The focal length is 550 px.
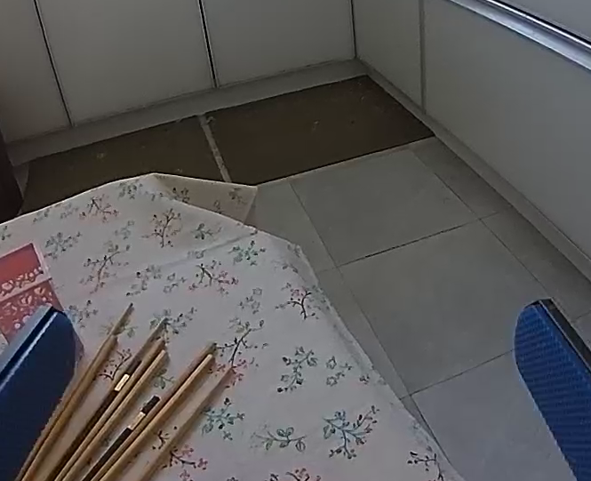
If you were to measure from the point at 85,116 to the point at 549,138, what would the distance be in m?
1.13

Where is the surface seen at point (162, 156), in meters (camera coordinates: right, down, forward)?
(-0.338, -0.209, 1.349)

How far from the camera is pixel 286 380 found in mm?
489

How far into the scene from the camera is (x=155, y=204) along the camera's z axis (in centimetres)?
70.6

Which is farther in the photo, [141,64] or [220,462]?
[141,64]

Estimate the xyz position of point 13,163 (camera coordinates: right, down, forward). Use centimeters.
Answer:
(-78.9, -19.4, 138.2)

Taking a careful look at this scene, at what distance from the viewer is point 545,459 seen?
2.095ft

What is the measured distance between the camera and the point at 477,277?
915 mm

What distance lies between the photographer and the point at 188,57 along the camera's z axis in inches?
53.19

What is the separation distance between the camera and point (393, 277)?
94.3 centimetres

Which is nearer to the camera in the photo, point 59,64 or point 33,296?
point 33,296

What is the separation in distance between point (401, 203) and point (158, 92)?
2.359ft

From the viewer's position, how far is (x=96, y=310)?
1.917 feet

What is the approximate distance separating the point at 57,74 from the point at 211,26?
1.386ft

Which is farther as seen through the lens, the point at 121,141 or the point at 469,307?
the point at 121,141

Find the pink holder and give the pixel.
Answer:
(13, 284)

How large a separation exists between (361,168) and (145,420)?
2.821 feet

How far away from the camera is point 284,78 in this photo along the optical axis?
1.48 m
